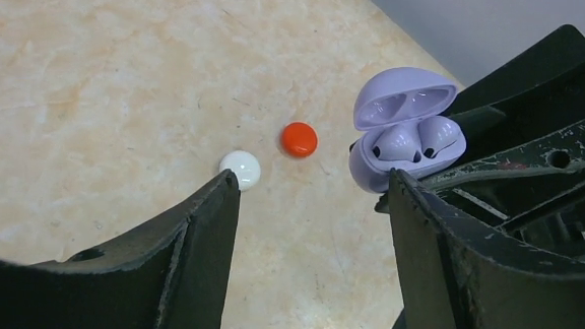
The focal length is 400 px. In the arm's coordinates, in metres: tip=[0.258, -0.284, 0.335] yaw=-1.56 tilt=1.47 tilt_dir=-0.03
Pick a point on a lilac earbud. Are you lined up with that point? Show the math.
Lilac earbud: at (395, 145)
Where the gripper would land if it went straight down: (211, 314)
Offset right in the image ≈ 0.025 m
Offset up in the image ≈ 0.009 m
Image right, in the arm's axes = (cos(yaw), sin(yaw)) = (cos(-1.56), sin(-1.56)) = (0.011, -1.000)
Image up, in the arm's axes = (-sin(yaw), cos(yaw)) = (1.000, 0.011)
Move = offset right × image right + offset up × image up = 0.025 × (0.011, -1.000) + 0.009 × (1.000, 0.011) = (0.009, -0.025) m
Target = tip + move = (0.258, -0.284) + (0.009, -0.025) = (0.267, -0.309) m
Distance to move = √(0.009² + (-0.025)²) = 0.027 m
Lined up (within 0.02 m)? 0.027 ≥ 0.02, so no
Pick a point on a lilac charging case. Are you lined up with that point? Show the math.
Lilac charging case: at (404, 94)
Where the gripper would land if it went straight down: (211, 314)
Offset right in the image ≈ 0.027 m
Offset up in the image ≈ 0.027 m
Image right, in the arm's axes = (cos(yaw), sin(yaw)) = (cos(-1.56), sin(-1.56)) = (0.011, -1.000)
Image up, in the arm's axes = (-sin(yaw), cos(yaw)) = (1.000, 0.011)
Move = offset right × image right + offset up × image up = 0.027 × (0.011, -1.000) + 0.027 × (1.000, 0.011) = (0.027, -0.027) m
Target = tip + move = (0.258, -0.284) + (0.027, -0.027) = (0.285, -0.311) m
Distance to move = √(0.027² + (-0.027)²) = 0.038 m
Lined up (within 0.02 m)? 0.038 ≥ 0.02, so no
